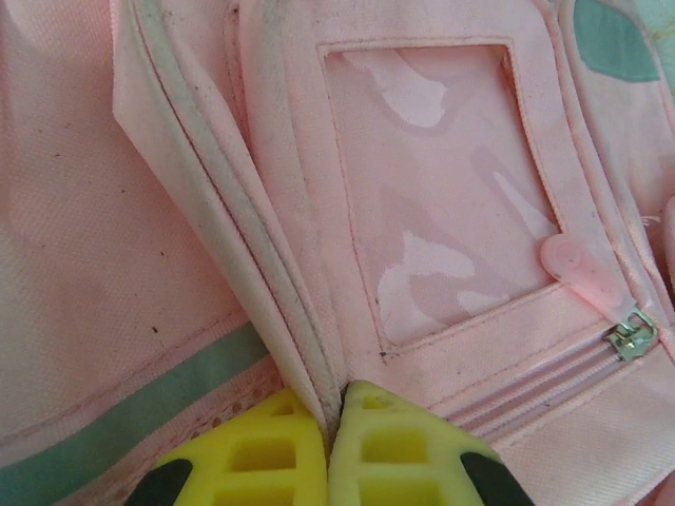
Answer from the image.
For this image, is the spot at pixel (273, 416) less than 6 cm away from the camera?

no

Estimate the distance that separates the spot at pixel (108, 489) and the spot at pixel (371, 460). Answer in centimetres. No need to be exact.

roughly 6 cm

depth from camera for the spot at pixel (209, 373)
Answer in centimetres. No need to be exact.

roughly 10 cm

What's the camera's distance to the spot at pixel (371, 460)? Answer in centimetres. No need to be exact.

roughly 7 cm

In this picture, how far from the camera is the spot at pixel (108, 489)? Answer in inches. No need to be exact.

roughly 3 in

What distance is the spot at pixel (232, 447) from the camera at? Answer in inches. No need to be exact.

roughly 3 in

